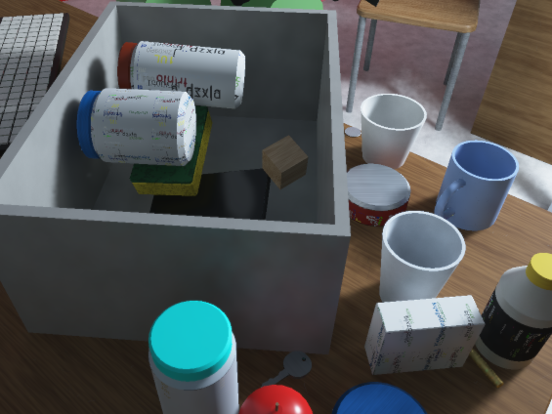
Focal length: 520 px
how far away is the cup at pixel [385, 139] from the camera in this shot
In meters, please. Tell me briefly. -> 0.669 m from the camera.
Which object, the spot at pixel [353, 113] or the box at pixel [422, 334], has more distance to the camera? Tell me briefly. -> The spot at pixel [353, 113], I'd say.
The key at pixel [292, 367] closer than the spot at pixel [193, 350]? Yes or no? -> no
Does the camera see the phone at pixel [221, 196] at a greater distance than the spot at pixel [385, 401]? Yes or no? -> yes
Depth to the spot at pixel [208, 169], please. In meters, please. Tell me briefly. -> 0.702 m or so.
